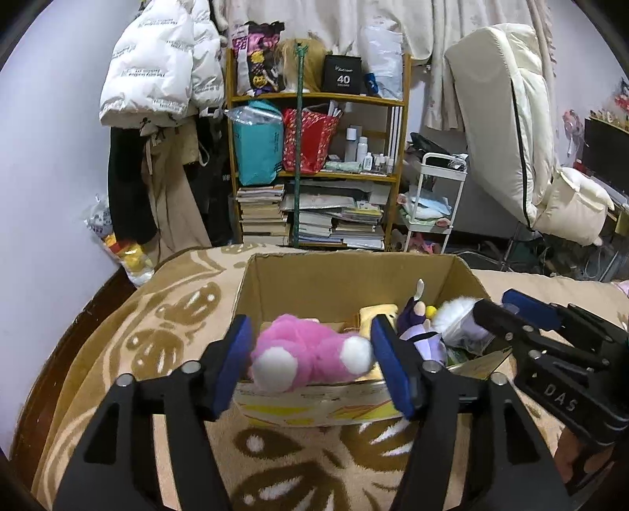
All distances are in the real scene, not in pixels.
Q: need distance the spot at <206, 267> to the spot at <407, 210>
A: 0.778 m
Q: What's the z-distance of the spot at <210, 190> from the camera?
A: 1.007 m
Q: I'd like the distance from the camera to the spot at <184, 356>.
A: 0.261 m
